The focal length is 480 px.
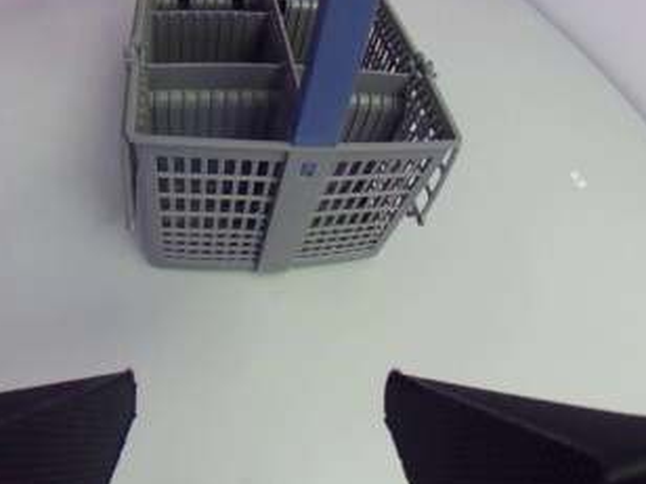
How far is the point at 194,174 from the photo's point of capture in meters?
0.20

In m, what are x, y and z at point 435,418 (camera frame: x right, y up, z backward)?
(0.023, -0.034, -0.087)

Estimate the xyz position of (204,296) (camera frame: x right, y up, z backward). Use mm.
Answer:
(-69, -32, -271)

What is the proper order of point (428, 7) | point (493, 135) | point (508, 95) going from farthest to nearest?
1. point (428, 7)
2. point (508, 95)
3. point (493, 135)

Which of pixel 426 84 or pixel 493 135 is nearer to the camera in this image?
pixel 426 84

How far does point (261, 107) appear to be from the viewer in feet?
0.77

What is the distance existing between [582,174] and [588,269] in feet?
0.38

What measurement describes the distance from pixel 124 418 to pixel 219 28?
0.730 feet

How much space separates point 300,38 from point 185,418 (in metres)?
0.26

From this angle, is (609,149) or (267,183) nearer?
(267,183)

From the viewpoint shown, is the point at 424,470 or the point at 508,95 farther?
the point at 508,95

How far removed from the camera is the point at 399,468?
24.6 centimetres

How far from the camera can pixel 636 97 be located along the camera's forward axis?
56.1 centimetres

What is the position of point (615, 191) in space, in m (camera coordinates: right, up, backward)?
(0.310, 0.055, -0.433)

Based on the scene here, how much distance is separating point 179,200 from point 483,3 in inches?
22.20

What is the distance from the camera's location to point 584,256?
370 millimetres

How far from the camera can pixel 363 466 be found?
0.24 metres

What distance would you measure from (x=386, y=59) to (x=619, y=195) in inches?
12.74

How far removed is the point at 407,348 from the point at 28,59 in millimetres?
386

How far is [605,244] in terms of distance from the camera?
387 mm

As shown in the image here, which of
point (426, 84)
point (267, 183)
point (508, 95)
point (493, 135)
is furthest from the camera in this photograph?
point (508, 95)

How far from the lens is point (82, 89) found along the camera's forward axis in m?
0.33

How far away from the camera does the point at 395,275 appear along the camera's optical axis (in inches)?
12.24
